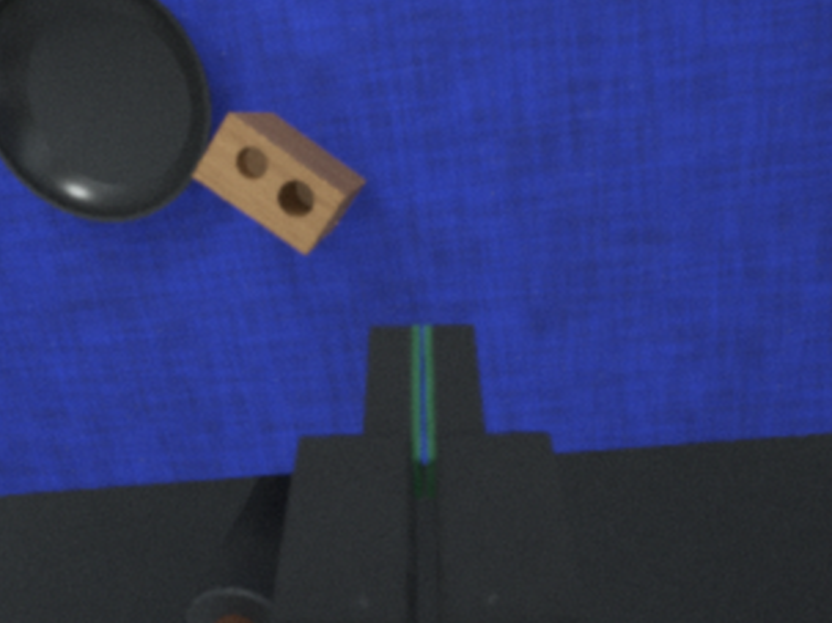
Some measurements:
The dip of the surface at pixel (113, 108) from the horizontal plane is 0°.
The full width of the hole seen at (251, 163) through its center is 0.017 m.
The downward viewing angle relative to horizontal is 70°.
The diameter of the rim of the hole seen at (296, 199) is 0.020 m.
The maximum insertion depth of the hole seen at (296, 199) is 0.036 m.
